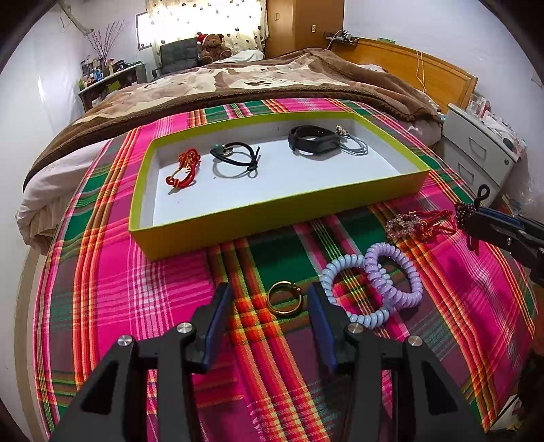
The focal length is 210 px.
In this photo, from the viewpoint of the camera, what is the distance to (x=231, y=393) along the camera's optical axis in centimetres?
8.7

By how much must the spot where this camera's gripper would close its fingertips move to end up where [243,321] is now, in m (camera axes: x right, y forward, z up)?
(-0.014, -0.016, -0.016)

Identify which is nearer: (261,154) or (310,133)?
(261,154)

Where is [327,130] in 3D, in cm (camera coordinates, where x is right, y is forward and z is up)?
(7.6, 23.9, 13.3)

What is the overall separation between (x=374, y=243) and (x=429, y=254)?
59mm

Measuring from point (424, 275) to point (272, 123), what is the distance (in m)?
0.23

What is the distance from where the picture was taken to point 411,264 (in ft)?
0.42

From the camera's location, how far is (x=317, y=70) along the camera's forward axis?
1.10 meters

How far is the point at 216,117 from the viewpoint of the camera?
307 mm

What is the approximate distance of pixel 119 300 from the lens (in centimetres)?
11.6

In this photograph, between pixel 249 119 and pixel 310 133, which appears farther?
pixel 310 133

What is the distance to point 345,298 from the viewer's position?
124mm

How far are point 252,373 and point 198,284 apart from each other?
2.58 inches

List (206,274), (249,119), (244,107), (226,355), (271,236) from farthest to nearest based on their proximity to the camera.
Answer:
(244,107), (249,119), (271,236), (206,274), (226,355)

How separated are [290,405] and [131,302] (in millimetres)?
120

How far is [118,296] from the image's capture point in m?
0.12

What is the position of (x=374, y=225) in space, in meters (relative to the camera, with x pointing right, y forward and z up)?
(0.089, 0.161, 0.007)

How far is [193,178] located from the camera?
19.2cm

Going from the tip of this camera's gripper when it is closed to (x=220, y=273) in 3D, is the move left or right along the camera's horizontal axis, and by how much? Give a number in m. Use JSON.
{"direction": "left", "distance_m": 0.032}

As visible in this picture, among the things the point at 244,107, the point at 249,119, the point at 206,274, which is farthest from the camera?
the point at 244,107

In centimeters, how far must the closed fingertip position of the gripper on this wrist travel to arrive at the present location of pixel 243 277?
1.7

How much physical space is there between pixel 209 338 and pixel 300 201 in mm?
101

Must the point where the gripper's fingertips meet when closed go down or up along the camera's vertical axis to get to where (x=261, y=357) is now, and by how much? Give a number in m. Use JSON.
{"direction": "down", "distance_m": 0.033}

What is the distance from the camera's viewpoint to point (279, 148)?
228 millimetres

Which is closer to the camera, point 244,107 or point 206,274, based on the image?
point 206,274

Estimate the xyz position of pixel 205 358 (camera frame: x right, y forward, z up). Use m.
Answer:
(-0.023, 0.065, -0.046)

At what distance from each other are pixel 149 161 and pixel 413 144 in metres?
0.39
